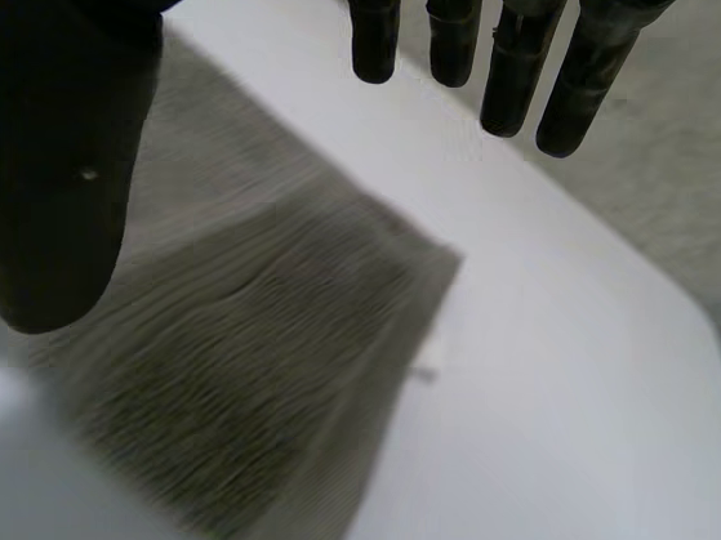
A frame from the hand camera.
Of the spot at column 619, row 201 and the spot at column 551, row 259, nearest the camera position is the spot at column 551, row 259.
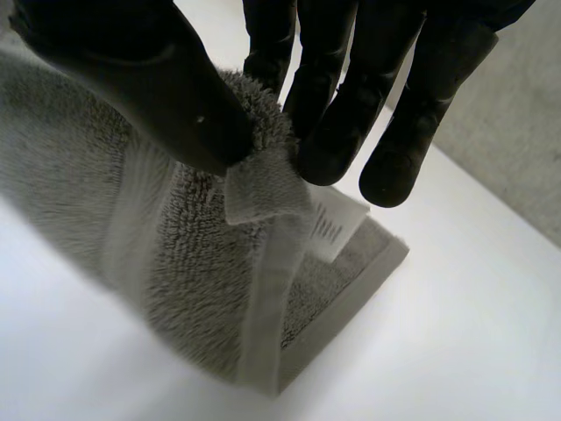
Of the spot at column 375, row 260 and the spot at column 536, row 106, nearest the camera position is the spot at column 375, row 260.
